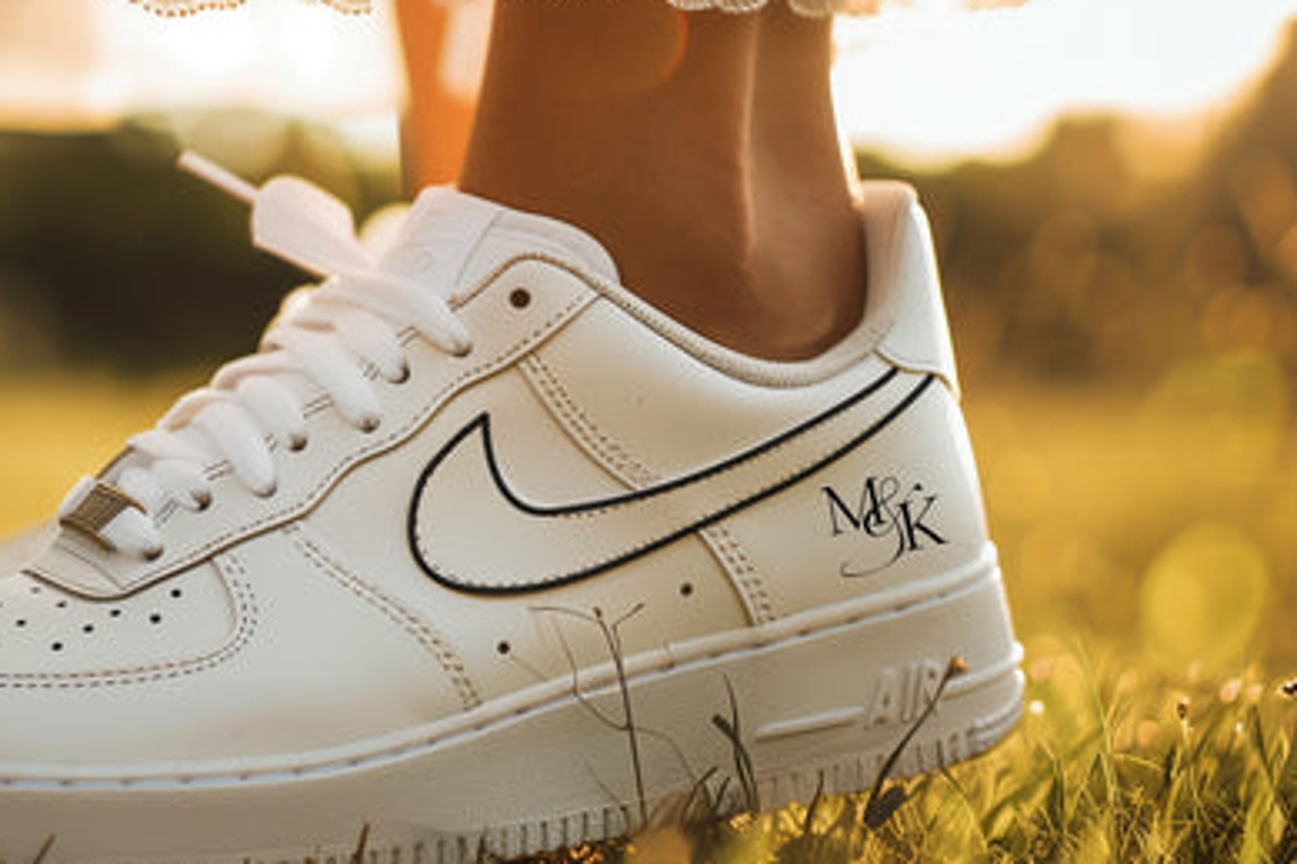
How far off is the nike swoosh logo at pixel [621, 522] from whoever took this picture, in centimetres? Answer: 53.1 centimetres
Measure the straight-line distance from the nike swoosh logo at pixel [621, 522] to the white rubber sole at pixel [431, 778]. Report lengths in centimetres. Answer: 6.9 centimetres
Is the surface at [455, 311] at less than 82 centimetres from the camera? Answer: Yes
